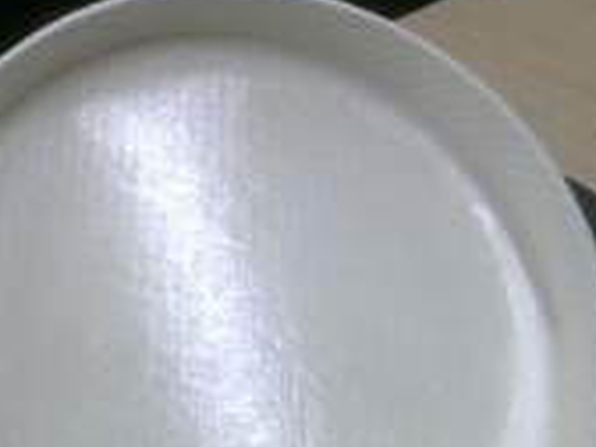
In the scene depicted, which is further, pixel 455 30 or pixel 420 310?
pixel 455 30

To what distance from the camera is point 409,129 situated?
9.0 cm

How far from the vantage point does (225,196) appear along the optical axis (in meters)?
0.08

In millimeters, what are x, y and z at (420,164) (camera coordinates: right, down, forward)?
(13, -7, 89)

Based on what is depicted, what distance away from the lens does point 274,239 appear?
0.08m

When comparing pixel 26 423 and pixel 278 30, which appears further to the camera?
pixel 278 30

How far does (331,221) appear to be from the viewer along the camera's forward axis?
85 mm

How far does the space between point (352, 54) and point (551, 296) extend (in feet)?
0.11

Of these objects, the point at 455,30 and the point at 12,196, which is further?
the point at 455,30

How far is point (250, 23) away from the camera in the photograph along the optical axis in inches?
3.50

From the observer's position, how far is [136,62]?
86 mm

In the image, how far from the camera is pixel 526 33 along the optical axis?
1.728 feet

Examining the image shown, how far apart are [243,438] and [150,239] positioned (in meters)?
0.02

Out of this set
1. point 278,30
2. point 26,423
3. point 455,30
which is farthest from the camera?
point 455,30

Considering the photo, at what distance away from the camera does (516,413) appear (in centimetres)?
8.1

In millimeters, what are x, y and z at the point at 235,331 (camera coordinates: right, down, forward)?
(-6, 11, 79)

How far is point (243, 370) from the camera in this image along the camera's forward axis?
78 millimetres

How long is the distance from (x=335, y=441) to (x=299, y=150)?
1.18 inches

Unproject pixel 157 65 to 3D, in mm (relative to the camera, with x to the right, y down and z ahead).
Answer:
(-16, -18, 86)

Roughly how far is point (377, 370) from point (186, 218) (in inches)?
0.95

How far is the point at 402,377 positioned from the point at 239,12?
43mm

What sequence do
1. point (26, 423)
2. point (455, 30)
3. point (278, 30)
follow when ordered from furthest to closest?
point (455, 30) → point (278, 30) → point (26, 423)
